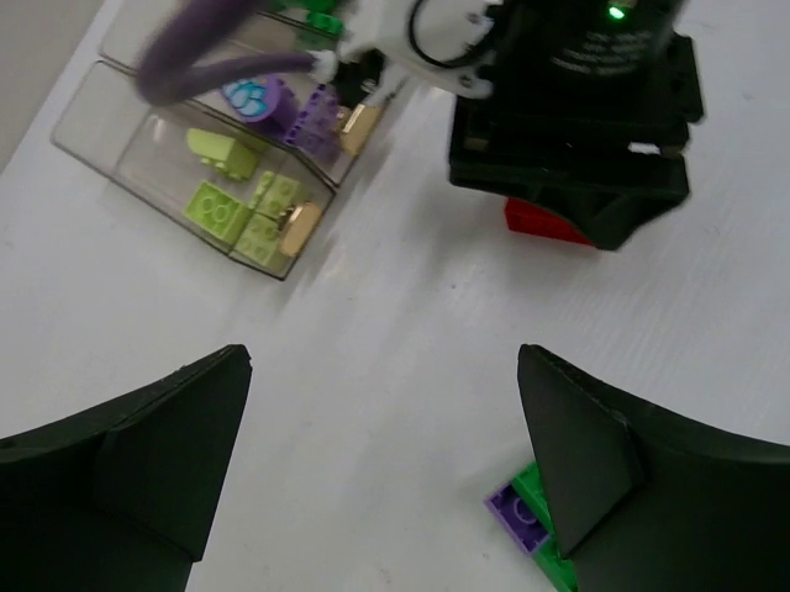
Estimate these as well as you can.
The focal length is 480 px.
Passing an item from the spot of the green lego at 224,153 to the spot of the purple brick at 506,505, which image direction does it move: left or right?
Right

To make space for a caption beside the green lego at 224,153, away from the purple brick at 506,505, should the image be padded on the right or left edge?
Left

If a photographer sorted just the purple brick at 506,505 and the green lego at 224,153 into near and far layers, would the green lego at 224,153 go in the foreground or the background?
The background

